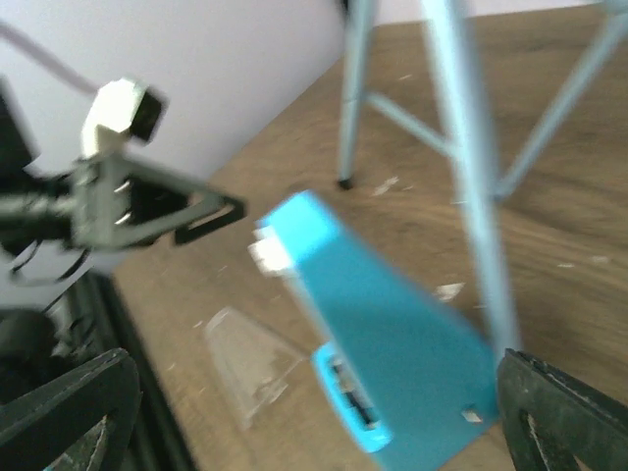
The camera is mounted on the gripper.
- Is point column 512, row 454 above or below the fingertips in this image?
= Below
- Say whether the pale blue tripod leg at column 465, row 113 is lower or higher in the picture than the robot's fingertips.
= Higher
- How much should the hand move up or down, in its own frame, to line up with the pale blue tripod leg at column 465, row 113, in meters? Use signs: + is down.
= -0.047
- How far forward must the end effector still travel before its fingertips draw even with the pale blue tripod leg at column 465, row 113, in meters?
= 0.125
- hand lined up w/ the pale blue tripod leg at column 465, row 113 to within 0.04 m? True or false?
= False
